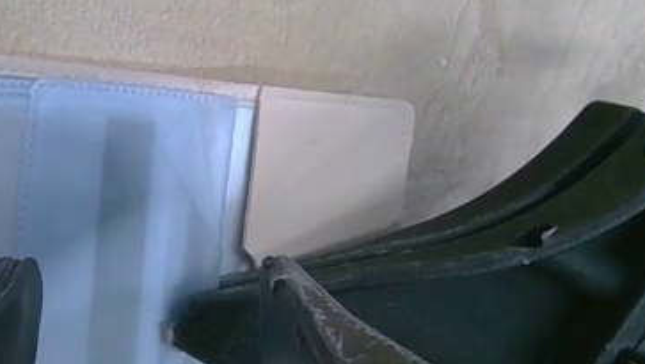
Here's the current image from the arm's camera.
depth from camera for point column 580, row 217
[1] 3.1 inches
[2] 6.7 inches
[2] 6.7 inches
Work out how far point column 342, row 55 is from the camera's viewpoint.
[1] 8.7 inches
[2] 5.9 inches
[1] 8.7 inches
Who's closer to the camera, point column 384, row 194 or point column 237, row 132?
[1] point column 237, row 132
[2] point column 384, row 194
[1] point column 237, row 132
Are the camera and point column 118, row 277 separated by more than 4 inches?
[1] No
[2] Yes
[2] Yes
